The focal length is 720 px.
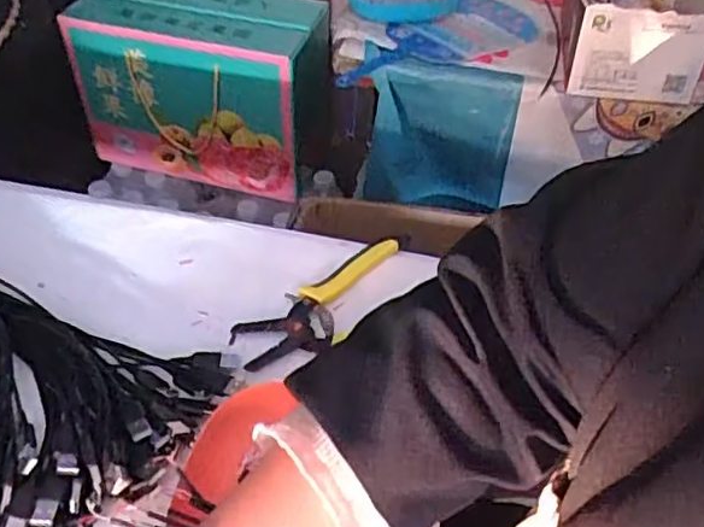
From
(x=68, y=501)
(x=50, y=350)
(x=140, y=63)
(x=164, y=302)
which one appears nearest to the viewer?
(x=68, y=501)

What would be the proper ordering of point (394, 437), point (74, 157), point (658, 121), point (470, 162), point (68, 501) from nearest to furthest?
point (394, 437) < point (68, 501) < point (658, 121) < point (470, 162) < point (74, 157)

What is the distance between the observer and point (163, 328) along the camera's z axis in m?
0.541

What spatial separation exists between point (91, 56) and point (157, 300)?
0.538 meters

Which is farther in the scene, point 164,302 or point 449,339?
point 164,302

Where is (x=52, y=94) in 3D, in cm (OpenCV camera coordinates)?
(-42.2, -23.8, 102.0)

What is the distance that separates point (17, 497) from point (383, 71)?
519mm

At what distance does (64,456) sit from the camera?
0.430 m

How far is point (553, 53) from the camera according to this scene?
29.46 inches

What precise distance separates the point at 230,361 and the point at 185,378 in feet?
0.111

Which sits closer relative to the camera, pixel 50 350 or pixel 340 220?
pixel 50 350

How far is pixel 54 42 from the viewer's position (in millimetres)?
965

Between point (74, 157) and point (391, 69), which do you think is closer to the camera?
point (391, 69)

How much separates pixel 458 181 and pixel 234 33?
343 millimetres

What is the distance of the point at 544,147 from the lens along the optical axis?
761 millimetres

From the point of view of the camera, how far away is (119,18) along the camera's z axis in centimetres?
91.8

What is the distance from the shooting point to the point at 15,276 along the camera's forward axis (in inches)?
22.54

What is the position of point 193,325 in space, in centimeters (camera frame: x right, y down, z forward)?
(-11.9, 4.6, 54.5)

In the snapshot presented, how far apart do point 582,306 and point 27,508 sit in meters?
0.331

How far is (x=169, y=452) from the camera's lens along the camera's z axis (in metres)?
0.456

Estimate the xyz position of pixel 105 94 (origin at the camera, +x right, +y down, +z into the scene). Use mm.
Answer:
(-342, -234, 1004)

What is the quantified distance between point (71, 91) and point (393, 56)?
0.506 metres

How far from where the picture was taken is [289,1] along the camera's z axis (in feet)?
3.163
